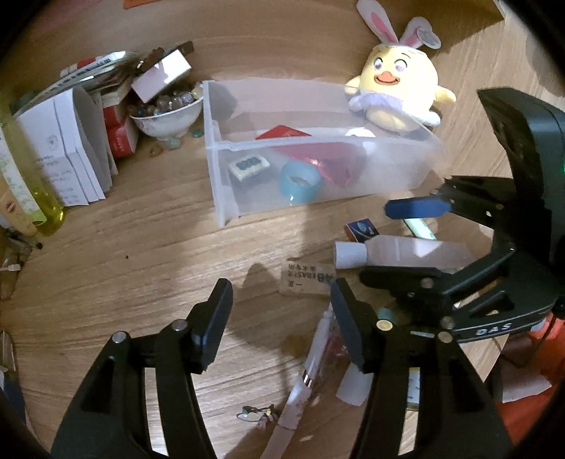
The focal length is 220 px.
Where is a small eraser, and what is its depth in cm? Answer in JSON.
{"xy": [248, 166], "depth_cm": 13.8}
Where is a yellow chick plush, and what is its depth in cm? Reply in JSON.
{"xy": [397, 70], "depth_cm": 24.7}
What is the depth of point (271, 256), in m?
0.167
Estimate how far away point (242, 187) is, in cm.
15.4
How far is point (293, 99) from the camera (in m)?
0.256
